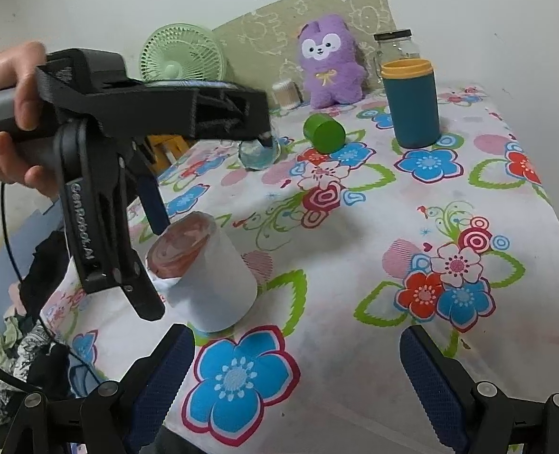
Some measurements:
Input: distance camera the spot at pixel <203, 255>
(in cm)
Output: Estimated at 18.5 cm.
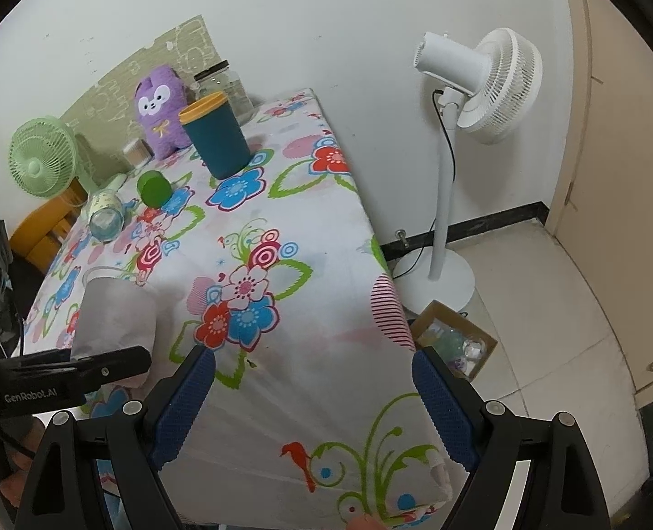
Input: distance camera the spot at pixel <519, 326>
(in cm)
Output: Estimated at 76.8 cm.
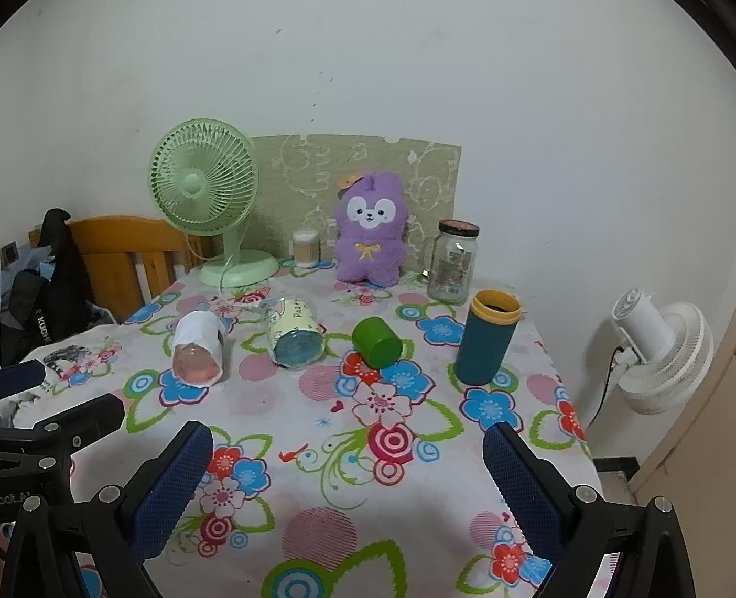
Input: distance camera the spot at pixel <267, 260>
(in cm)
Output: Estimated at 65.9 cm.
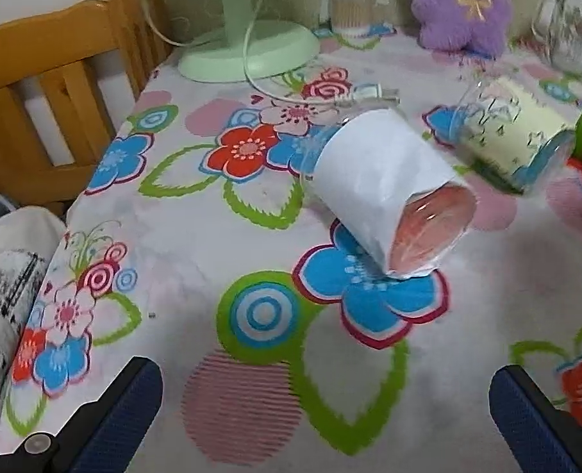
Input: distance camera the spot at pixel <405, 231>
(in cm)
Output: Estimated at 17.9 cm.
